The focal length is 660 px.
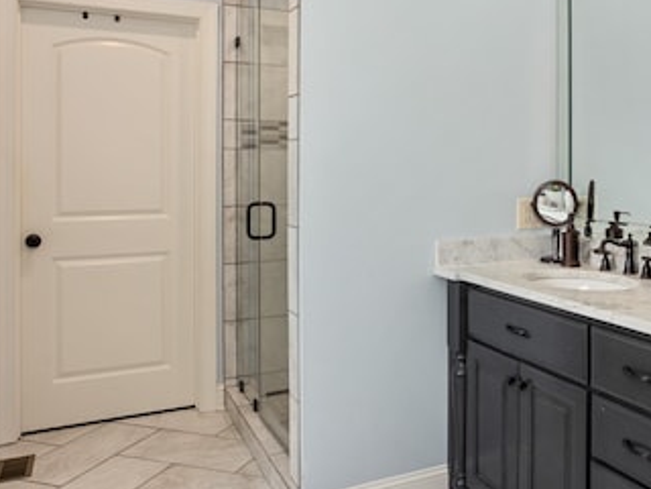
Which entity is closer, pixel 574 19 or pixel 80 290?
pixel 574 19

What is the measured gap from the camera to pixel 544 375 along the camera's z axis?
1.98 m

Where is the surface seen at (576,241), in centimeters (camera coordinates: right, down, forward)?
(98, -1, 245)

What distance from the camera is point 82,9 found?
3.33m

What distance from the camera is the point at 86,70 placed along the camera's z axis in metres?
3.41

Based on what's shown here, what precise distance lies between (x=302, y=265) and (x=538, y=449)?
966 millimetres

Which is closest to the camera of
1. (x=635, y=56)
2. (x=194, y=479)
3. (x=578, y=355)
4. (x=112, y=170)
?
(x=578, y=355)

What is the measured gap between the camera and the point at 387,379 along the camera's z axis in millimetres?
2472

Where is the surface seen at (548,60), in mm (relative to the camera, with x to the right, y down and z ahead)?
(924, -764, 2575)

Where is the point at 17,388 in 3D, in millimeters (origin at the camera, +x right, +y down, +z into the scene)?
(-1382, 640, 3440)

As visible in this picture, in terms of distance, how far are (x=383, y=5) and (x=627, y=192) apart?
1156 mm

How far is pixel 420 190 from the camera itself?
2425mm

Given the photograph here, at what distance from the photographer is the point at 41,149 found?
3384 millimetres

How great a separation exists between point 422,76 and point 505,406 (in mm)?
1200

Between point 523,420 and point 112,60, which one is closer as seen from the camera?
point 523,420

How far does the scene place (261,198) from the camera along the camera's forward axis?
324cm

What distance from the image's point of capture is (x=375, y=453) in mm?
2475

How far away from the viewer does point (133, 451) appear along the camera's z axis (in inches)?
128

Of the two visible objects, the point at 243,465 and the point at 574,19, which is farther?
the point at 243,465

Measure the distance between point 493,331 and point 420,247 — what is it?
42 cm

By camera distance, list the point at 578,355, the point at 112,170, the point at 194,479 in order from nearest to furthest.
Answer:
the point at 578,355
the point at 194,479
the point at 112,170

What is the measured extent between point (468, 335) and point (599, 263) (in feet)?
1.97

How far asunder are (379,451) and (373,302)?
1.77ft
